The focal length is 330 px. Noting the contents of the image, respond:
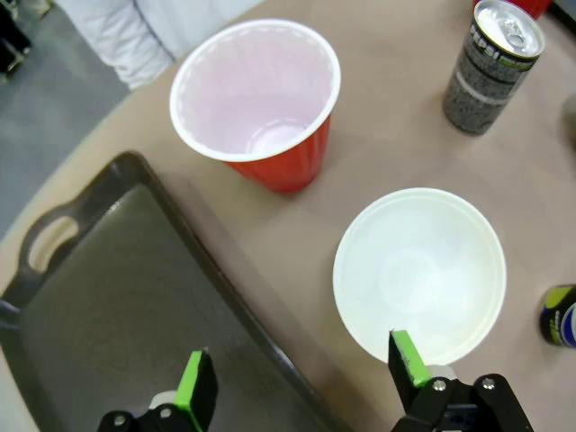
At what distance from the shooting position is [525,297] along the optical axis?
218 mm

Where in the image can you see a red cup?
(256,100)

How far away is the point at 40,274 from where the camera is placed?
248mm

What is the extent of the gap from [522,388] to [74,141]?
1732 mm

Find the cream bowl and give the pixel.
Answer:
[420, 274]

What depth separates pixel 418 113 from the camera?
10.25 inches

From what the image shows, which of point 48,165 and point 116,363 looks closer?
point 116,363

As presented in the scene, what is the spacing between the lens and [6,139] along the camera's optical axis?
140.1cm

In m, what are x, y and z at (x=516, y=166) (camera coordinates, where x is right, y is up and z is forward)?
(0.217, 0.053, 0.244)

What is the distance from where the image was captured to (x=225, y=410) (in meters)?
0.207

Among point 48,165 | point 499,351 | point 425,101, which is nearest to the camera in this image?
point 499,351

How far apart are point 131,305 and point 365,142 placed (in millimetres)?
228

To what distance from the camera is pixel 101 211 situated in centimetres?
25.1

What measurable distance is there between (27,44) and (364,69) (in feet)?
8.339

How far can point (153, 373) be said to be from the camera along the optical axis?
0.714ft

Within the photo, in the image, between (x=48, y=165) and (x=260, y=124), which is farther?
(x=48, y=165)

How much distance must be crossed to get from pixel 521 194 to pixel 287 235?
215 mm

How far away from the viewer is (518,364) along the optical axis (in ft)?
0.671

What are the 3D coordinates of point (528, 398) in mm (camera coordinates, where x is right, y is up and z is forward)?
(216, -153, 195)
